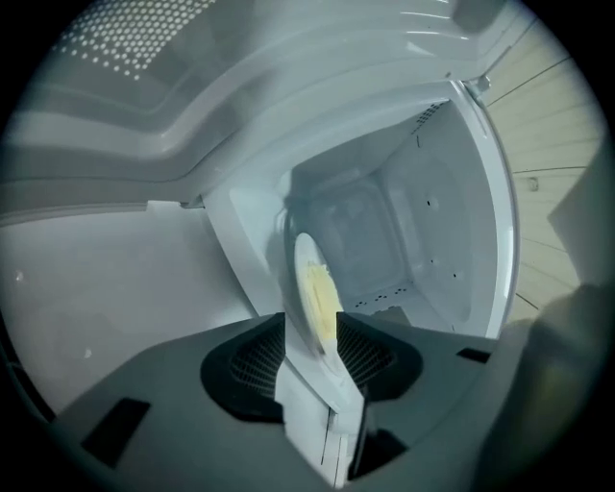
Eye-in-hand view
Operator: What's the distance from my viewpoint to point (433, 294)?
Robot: 216mm
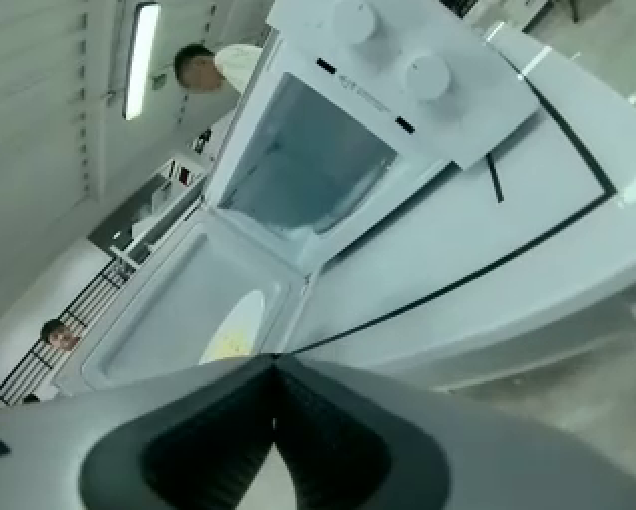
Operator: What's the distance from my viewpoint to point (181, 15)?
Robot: 2227mm
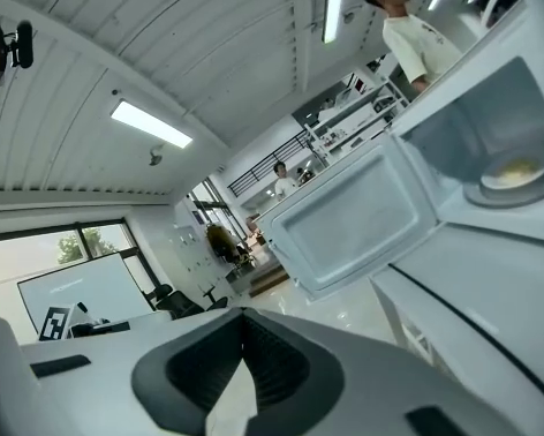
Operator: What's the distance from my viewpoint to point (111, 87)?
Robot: 937mm
